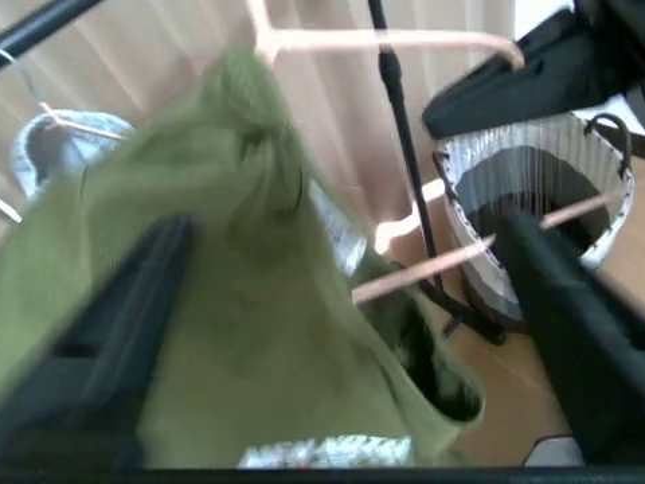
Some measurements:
**Relative to the camera, is the point at x=164, y=63 farther off than the point at x=581, y=195? Format: JSON**
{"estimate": false}

**Relative to the camera, is the point at x=487, y=316 farther off than the point at x=540, y=137? Format: JSON**
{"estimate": true}

**Relative to the camera, is the point at x=578, y=136 farther off than the point at x=469, y=360? Format: JSON**
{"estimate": false}

**Depth reading at the point at x=320, y=70? (Unit: m) Roughly is fine. Format: JSON**
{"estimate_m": 0.88}

**Work out how far the point at x=469, y=360 is from the point at x=320, y=70. (Unit: m) Roughly is fine. Format: JSON**
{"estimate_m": 0.84}

**Judging from the image, how far is the point at x=487, y=316 from the point at x=540, y=137? (Unit: m) Roughly is fine. Format: JSON**
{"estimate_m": 0.49}

